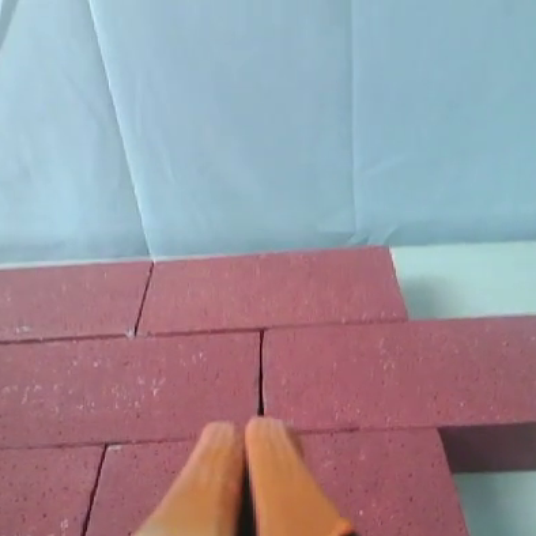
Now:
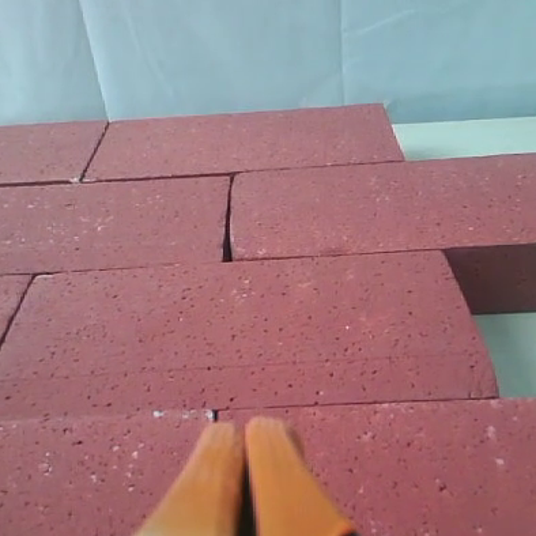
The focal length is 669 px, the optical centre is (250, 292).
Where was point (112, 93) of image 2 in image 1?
[151, 217]
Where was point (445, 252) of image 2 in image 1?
[440, 431]
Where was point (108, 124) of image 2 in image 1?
[152, 265]
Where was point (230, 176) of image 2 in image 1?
[260, 332]
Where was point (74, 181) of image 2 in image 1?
[129, 335]
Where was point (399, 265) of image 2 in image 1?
[402, 445]
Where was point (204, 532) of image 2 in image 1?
on the gripper
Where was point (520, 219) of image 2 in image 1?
[502, 396]
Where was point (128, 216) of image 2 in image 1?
[177, 379]
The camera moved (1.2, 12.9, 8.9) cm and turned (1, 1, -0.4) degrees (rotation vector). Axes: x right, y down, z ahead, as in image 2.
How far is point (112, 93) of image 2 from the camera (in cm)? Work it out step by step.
Same point in image 1: (151, 217)
Lens distortion: small
Without the rotation = (151, 217) rotated by (-1, -1, 0.4) degrees = (140, 228)
Disparity in y = 228 − 93 = 135 px
Pixels from centre = 228 − 292 = -64 px
Depth = (focal length × move down − pixels from centre × move ahead) / disparity = (669 × 12.9 − (-64) × 8.9) / 135 = (8630.1 − (-569.6)) / 135 = 9199.7 / 135 = 68.1 cm
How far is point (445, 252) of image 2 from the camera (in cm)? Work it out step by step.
Same point in image 1: (440, 431)
Lens distortion: small
Without the rotation = (440, 431) rotated by (-1, -1, 0.4) degrees = (427, 444)
Disparity in y = 444 − 252 = 192 px
Pixels from centre = 444 − 292 = 152 px
Depth = (focal length × move down − pixels from centre × move ahead) / disparity = (669 × 12.9 − 152 × 8.9) / 192 = (8630.1 − 1352.8) / 192 = 7277.3 / 192 = 37.9 cm
